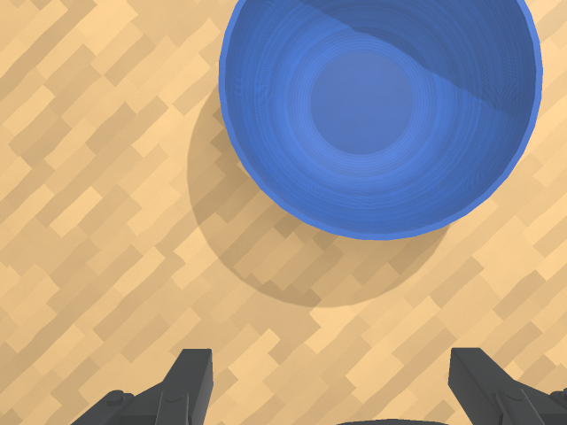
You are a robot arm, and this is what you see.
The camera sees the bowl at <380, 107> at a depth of 0.237 meters.
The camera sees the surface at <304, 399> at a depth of 0.248 meters.
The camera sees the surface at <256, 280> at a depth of 0.245 meters.
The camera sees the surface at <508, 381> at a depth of 0.117 meters.
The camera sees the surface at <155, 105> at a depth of 0.243 meters.
